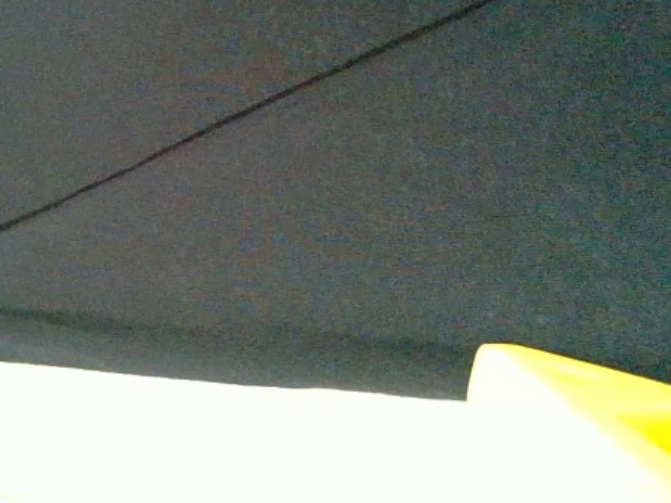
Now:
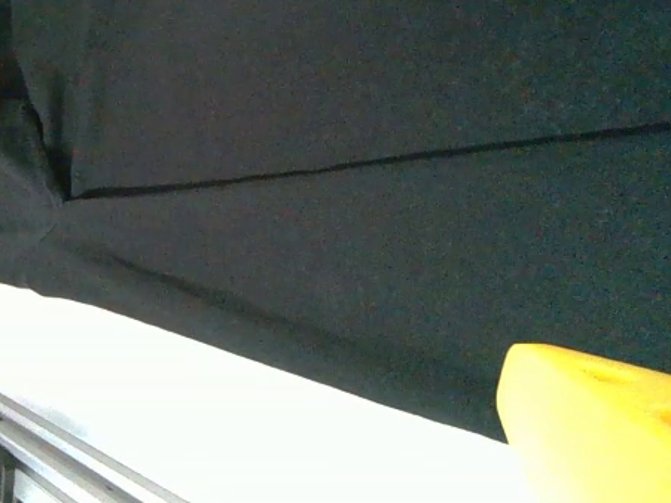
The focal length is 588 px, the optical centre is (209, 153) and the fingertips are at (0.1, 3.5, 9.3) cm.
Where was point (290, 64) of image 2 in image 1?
[91, 65]
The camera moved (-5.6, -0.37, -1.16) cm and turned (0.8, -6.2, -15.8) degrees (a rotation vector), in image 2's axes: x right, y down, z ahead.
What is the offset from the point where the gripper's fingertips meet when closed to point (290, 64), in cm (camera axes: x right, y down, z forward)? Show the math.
In image 1: (91, 65)
Lens distortion: small
Without the rotation = (91, 65) rotated by (-0.8, 6.2, 15.8) degrees = (182, 55)
Parallax in x = 182 - 290 = -108 px
Pixels from centre = 182 - 209 = -27 px
Depth = (focal length × move right - pixels from centre × move ahead) / parallax = (588 × (-5.6) - (-27) × (-1.16)) / (-108) = (-3292.8 - 31.32) / (-108) = -3324.12 / (-108) = 30.8 cm
Right of the camera = (x - centre x) × depth / focal length = (290 - 209) × 30.8 / 588 = 4.2 cm
Down from the camera = (y - centre y) × depth / focal length = (64 - 153) × 30.8 / 588 = -4.7 cm
Offset = (right, down, depth) - fingertips = (4.2, -4.7, 30.8) - (0.1, 3.5, 9.3) = (4.1, -8.2, 21.5) cm
If I closed now, would that point be between the fingertips? no
